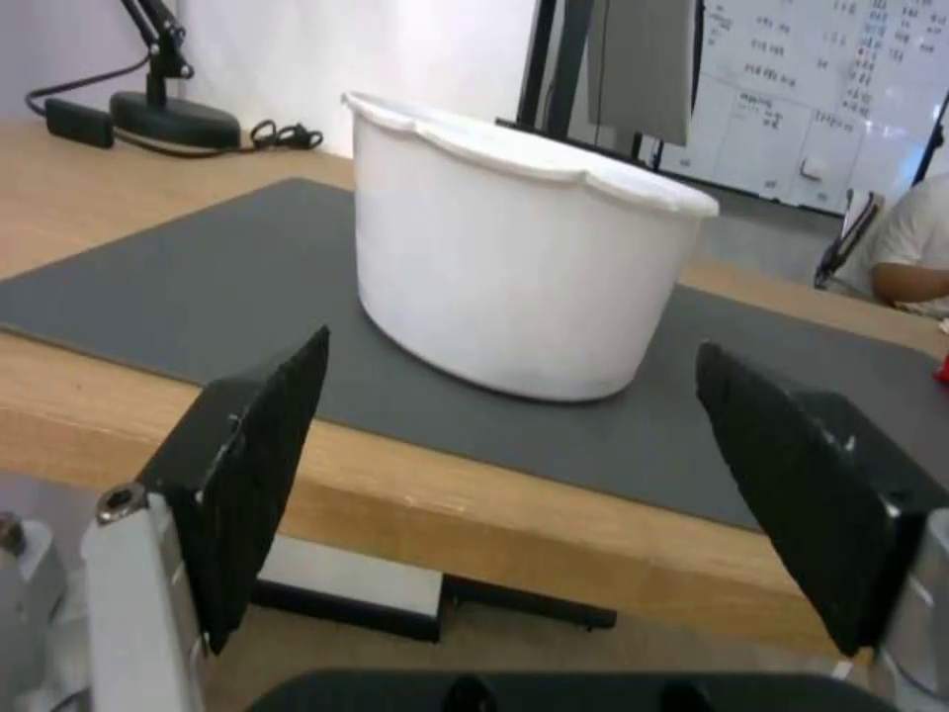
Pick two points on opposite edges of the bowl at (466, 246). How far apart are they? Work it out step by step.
True size: about 17.6 cm
Endpoints: (355, 210), (663, 310)
Apparent size = sqrt((663 - 355)^2 + (310 - 210)^2) = 324 px
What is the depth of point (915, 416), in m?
0.395
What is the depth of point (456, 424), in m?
0.239
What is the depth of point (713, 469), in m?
0.257
